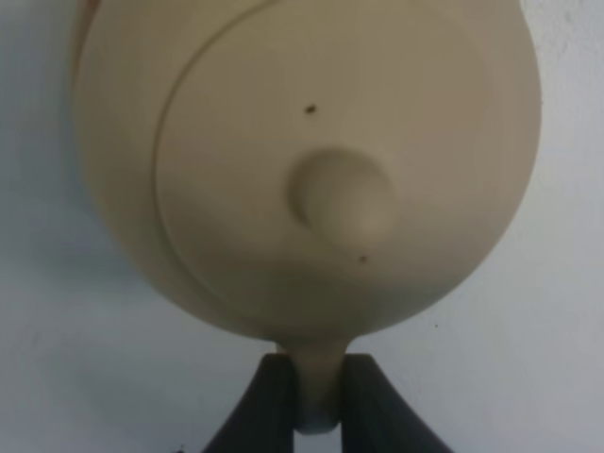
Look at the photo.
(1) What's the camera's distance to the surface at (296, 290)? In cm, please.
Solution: about 9.5 cm
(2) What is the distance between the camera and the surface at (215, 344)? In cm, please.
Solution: about 18.5 cm
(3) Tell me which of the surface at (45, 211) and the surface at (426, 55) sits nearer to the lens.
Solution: the surface at (426, 55)
